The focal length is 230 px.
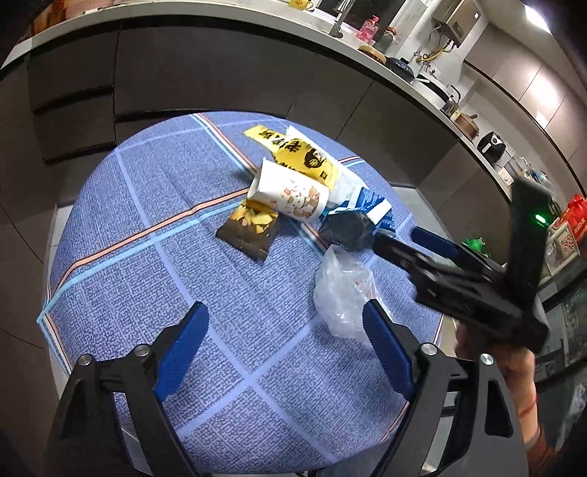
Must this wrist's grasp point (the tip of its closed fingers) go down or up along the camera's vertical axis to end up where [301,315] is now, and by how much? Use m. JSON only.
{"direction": "down", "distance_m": 0.032}

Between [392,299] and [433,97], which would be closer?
[392,299]

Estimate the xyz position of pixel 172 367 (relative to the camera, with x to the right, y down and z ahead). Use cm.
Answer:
(-4.4, 4.6, 6.8)

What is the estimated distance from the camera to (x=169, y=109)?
1.950 ft

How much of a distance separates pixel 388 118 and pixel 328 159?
3.661 ft

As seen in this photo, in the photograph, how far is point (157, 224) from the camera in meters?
0.20

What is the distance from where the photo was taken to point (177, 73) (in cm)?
49.3

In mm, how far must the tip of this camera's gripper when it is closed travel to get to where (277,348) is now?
78

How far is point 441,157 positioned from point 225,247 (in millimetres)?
2227

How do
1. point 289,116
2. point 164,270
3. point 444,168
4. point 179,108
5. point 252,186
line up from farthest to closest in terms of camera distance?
point 444,168 → point 289,116 → point 179,108 → point 252,186 → point 164,270

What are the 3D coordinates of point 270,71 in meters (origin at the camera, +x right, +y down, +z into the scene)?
(-0.064, -0.624, 0.620)

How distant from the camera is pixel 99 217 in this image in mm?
175

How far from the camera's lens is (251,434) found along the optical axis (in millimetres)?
132

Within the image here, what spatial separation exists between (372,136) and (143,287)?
4.365 ft

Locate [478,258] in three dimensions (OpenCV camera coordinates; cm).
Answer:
(18.8, 1.1, 16.3)

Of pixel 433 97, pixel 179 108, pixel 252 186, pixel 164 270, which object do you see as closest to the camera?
pixel 164 270

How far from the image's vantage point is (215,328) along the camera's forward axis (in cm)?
17.5

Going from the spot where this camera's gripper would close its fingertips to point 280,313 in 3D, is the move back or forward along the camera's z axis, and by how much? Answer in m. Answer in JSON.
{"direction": "forward", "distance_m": 0.075}

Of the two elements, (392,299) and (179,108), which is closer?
(392,299)

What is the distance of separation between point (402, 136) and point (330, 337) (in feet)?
4.85

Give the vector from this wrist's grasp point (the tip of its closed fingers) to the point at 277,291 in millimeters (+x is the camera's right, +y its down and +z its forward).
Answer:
(-11, 8, 86)

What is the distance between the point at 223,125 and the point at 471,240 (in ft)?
6.47

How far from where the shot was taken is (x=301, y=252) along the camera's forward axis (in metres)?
0.26

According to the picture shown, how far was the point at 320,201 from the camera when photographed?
242mm

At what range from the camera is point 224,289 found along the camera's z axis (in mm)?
198

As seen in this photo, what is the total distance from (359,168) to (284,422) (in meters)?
0.44

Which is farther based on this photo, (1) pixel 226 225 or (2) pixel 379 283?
(2) pixel 379 283
